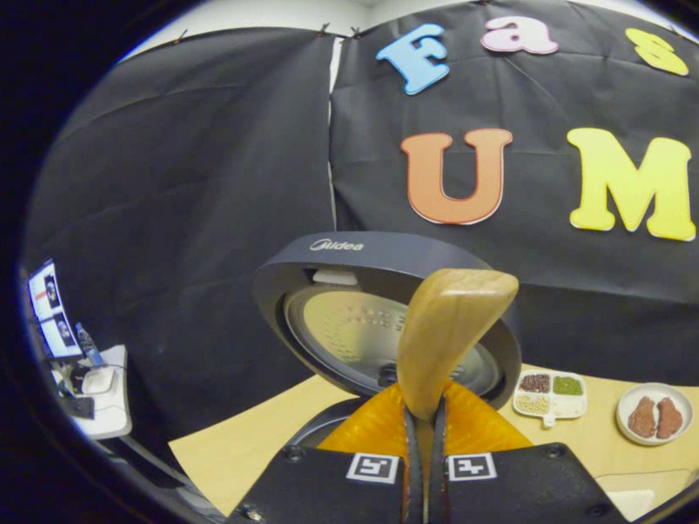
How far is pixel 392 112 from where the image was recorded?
0.681 m

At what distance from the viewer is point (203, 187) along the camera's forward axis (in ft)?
3.174

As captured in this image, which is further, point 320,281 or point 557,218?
point 557,218

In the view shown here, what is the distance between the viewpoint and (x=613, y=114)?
31.7 cm

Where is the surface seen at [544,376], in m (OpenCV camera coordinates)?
(0.406, 0.287, 0.418)

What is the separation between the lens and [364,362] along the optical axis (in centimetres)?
24.2

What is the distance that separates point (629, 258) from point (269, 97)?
4.283 ft

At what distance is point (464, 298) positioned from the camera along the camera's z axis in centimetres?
7.5

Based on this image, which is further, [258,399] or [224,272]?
[258,399]

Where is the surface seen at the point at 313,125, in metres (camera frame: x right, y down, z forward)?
(-0.152, -0.509, 0.793)

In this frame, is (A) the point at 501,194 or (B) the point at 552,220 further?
(A) the point at 501,194

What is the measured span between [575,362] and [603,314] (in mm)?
178

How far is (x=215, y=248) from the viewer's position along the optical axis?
102.0cm

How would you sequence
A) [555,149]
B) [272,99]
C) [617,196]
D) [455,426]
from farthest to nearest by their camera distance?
[272,99] → [555,149] → [617,196] → [455,426]

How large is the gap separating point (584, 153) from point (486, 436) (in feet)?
2.378

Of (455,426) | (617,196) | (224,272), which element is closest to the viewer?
(455,426)

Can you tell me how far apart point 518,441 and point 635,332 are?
2.348 ft

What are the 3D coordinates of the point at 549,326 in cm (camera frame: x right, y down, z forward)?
(50.8, 19.3, 53.6)

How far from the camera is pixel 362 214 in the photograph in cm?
80.0

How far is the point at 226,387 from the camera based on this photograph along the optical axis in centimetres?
108.4

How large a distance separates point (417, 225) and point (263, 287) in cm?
60.2

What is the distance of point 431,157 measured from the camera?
0.650 meters

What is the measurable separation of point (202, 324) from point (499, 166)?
125.9 cm
